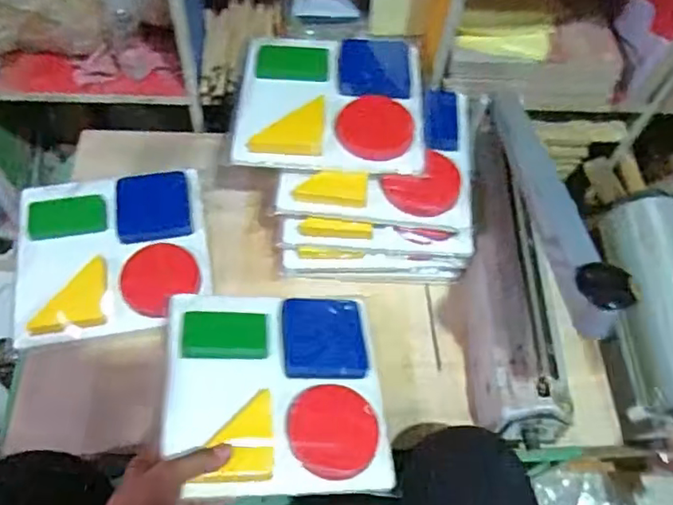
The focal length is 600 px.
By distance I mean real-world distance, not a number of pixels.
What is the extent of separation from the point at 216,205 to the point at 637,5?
57.1cm

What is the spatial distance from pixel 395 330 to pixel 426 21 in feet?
1.23

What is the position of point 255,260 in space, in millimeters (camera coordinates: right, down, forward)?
(-93, 10, 682)

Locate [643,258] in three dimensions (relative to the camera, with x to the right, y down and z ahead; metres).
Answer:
(0.415, 0.008, 0.813)

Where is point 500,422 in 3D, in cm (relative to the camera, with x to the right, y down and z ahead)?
(15.3, 15.9, 56.0)

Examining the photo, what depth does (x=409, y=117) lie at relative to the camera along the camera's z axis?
2.164 ft

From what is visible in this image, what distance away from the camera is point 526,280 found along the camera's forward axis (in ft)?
1.96

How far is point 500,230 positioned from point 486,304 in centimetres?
8.2

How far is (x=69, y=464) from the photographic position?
0.53 m

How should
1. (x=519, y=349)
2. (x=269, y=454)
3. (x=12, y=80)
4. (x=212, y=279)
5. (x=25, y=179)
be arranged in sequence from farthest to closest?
(x=25, y=179) > (x=12, y=80) > (x=212, y=279) > (x=519, y=349) > (x=269, y=454)

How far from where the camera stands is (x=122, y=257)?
0.66 meters

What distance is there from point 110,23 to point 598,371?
691mm

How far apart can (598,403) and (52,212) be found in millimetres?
634

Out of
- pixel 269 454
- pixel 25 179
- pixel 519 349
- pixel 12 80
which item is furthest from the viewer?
pixel 25 179

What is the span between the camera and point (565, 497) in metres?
0.86

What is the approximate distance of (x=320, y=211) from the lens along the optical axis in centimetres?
63.9

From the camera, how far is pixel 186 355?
57.5cm

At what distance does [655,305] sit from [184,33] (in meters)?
0.68

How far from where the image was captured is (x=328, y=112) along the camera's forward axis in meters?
0.66

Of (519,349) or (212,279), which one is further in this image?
(212,279)

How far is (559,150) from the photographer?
32.36 inches

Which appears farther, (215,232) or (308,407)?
(215,232)
